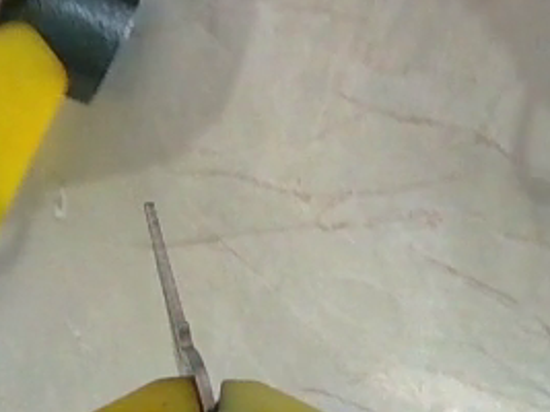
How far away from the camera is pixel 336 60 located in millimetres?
152

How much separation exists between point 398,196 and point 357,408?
4.4cm

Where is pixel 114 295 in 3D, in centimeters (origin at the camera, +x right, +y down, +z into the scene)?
(-4.1, 2.3, 20.6)

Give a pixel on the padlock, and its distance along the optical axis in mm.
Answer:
[71, 21], 165 mm

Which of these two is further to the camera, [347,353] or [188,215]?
[188,215]

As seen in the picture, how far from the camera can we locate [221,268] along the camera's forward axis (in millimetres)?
180

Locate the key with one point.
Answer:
(172, 303)

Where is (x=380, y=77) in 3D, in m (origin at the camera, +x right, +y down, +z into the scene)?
(0.019, -0.023, 0.147)

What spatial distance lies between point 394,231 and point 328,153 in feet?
0.06

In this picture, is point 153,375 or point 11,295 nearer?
point 153,375

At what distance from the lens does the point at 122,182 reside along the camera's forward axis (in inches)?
7.72

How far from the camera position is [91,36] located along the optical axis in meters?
0.17

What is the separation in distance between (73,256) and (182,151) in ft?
0.17

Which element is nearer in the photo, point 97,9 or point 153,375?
point 97,9

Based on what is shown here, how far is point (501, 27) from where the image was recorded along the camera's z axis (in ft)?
0.43

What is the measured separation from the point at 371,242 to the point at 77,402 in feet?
0.36

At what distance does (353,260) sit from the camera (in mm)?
158

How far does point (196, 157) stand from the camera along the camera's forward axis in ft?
0.59

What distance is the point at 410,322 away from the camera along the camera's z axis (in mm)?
152
